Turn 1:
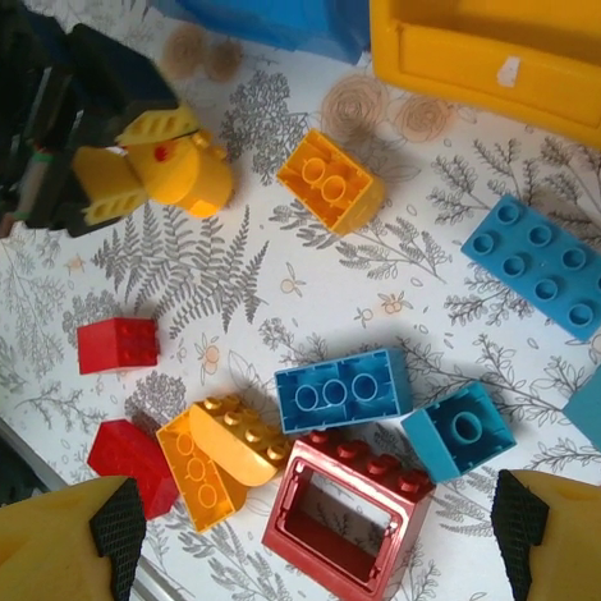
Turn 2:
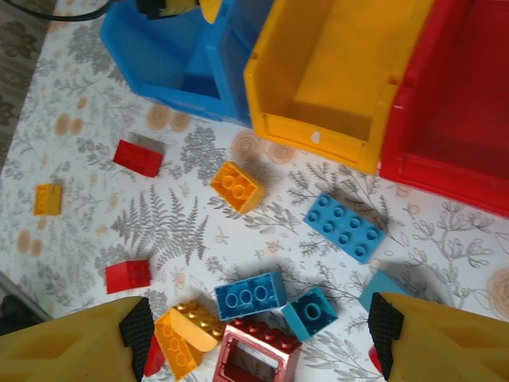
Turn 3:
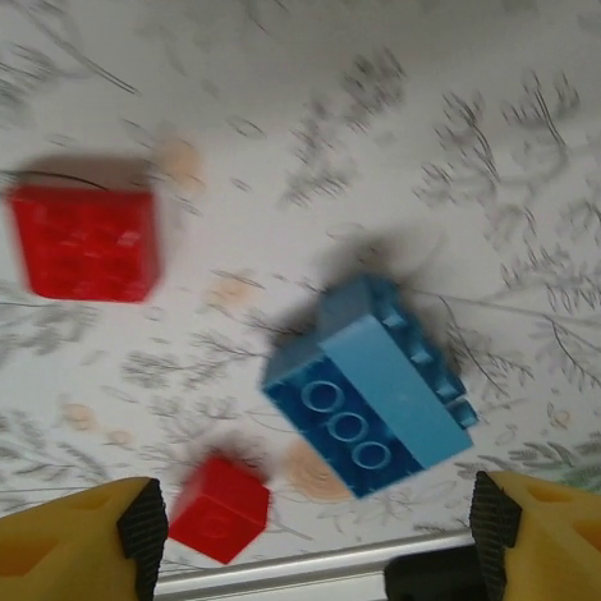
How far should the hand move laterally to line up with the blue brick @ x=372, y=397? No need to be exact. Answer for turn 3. right 2cm
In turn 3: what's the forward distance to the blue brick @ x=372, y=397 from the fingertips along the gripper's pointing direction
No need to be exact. roughly 6cm
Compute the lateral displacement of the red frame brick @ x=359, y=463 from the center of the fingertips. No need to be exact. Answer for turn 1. right 2cm
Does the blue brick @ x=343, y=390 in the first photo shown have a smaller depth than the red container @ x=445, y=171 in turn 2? no
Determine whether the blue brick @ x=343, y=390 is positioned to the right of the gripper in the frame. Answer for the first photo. yes
